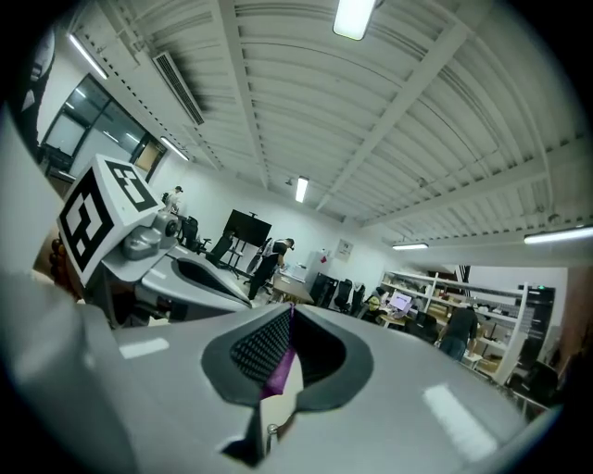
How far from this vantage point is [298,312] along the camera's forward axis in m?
0.10

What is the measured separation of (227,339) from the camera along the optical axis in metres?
0.06

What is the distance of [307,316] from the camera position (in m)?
0.09

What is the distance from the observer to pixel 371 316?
98.61 inches
